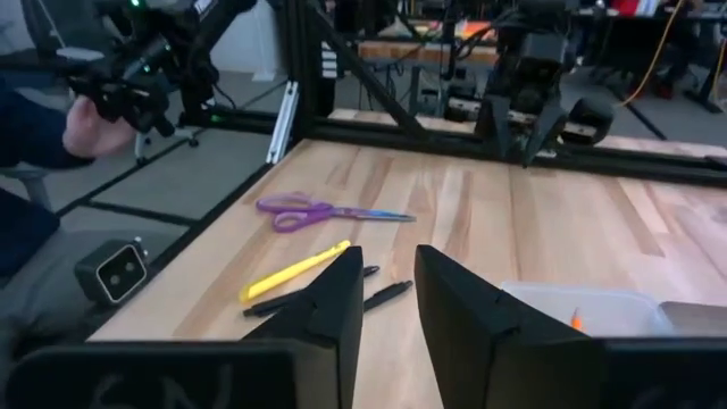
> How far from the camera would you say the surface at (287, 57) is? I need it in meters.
0.643 meters
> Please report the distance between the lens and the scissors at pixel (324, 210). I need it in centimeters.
49.0 centimeters
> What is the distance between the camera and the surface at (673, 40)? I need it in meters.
3.400 meters
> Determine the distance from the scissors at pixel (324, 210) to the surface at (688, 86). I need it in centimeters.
478.2 centimeters
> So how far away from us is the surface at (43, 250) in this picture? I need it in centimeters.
71.4 centimeters
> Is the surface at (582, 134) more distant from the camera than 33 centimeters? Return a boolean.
true
